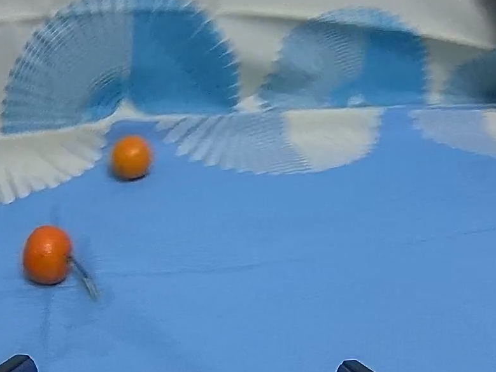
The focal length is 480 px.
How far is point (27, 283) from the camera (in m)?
0.32
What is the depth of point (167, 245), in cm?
34.9
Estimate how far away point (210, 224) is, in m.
0.37
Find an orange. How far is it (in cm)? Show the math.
Position in the image: (48, 246)
Edges: (42, 284), (50, 225)
Size in pixels = √((50 − 42)² + (284 − 225)²) = 60 px
Real size ≈ 3.9 cm
Distance from the camera = focal length × real size ÷ size in pixels = 480 × 3.9 ÷ 60 = 31.2 cm
